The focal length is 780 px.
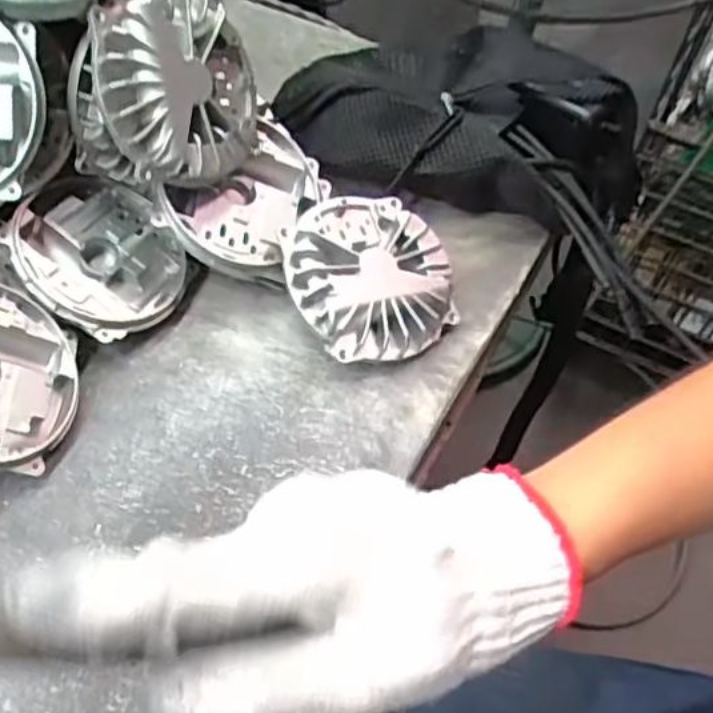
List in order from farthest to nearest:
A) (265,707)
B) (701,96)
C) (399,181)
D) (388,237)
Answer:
(701,96) → (399,181) → (388,237) → (265,707)

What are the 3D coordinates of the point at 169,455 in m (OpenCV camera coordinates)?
(-0.108, 0.057, 0.435)

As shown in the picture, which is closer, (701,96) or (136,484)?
(136,484)

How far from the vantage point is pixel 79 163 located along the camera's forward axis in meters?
0.463

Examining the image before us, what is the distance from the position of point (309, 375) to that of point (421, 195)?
0.608ft

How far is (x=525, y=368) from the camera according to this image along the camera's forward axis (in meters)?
1.590

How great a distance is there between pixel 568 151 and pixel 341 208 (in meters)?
0.178

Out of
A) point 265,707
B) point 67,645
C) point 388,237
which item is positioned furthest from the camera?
point 388,237

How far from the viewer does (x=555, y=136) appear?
1.913 ft

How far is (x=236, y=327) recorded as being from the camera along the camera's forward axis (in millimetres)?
498

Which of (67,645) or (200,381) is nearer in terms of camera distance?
(67,645)

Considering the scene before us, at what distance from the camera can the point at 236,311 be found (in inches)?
19.89

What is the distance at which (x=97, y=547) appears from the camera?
393mm

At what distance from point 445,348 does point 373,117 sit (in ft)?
0.575

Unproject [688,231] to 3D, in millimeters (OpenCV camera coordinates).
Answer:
(517, -193, 1339)

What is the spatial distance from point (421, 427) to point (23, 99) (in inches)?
11.72

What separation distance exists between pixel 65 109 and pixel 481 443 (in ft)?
4.022

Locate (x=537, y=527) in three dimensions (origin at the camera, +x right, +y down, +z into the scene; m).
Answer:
(0.065, 0.063, 0.292)

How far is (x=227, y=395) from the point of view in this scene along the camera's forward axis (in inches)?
18.29

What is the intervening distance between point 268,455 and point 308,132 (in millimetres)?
253

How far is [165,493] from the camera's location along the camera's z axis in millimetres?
418

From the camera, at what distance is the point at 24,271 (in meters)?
0.444

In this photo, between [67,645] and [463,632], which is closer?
[67,645]
